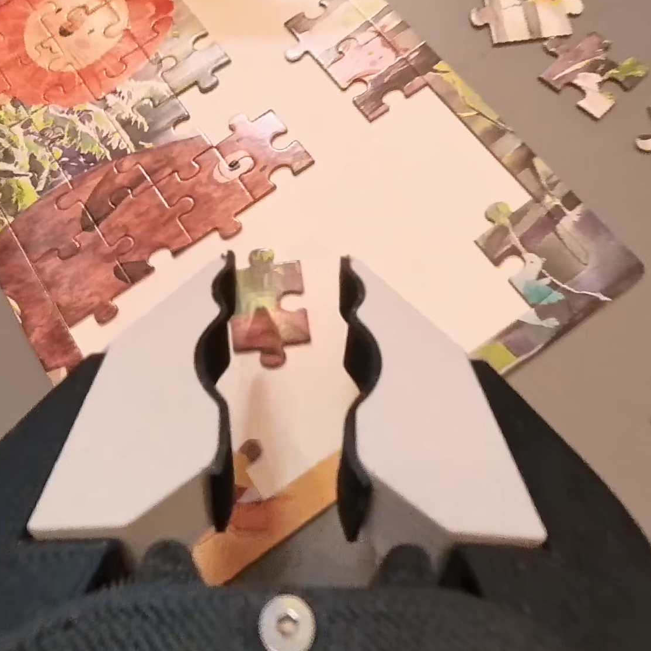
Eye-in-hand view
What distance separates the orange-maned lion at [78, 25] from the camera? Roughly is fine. 9 in, roughly.
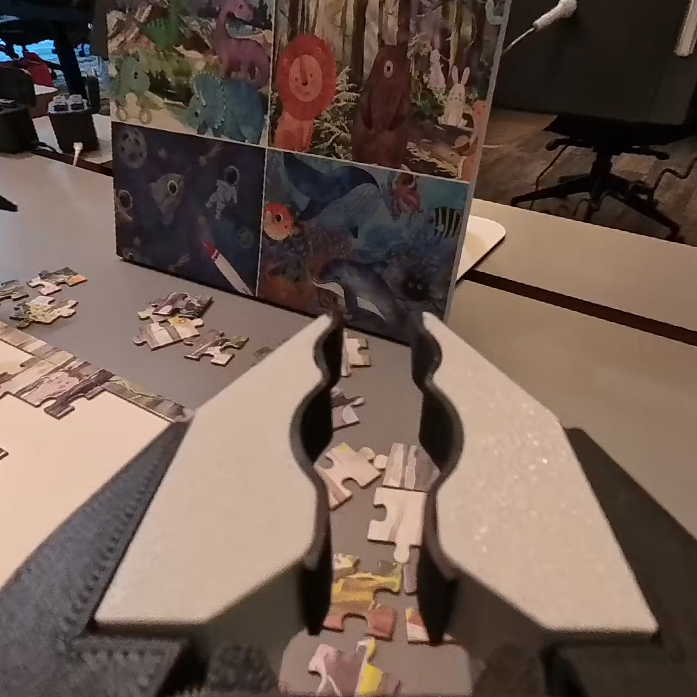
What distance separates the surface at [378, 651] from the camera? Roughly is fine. 8 in, roughly.
